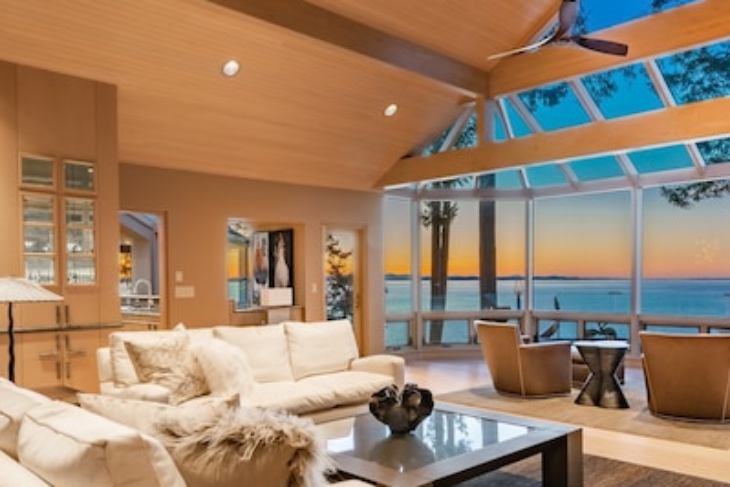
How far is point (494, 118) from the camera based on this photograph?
28.8ft

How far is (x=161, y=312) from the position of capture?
7.65 meters

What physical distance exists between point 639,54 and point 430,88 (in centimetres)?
243

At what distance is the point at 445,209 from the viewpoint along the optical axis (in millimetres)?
10253

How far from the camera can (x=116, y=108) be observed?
20.0 feet

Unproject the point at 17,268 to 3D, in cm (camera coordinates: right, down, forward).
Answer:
(-277, 22, 535)

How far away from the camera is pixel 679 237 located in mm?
8321

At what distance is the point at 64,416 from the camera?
70.6 inches

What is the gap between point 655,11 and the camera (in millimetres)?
6546

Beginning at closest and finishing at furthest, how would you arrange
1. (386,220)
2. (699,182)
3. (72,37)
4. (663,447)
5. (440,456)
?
(440,456) → (663,447) → (72,37) → (699,182) → (386,220)

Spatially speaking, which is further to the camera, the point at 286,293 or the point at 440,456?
the point at 286,293

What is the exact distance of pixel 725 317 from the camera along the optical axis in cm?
765

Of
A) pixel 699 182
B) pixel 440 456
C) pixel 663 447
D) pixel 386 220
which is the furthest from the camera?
pixel 386 220

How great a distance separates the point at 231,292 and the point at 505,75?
20.4 ft

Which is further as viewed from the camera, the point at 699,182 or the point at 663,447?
the point at 699,182

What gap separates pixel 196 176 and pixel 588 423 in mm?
5447

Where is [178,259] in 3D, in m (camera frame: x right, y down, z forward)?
(-2.21, 0.21, 7.78)

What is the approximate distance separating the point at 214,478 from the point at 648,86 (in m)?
8.23

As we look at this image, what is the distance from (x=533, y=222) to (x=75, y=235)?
662cm

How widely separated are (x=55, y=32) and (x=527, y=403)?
17.0ft

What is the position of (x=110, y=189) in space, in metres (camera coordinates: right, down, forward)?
(-2.23, -0.46, 5.89)

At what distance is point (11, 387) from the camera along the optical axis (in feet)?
7.38

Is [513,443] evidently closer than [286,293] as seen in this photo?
Yes
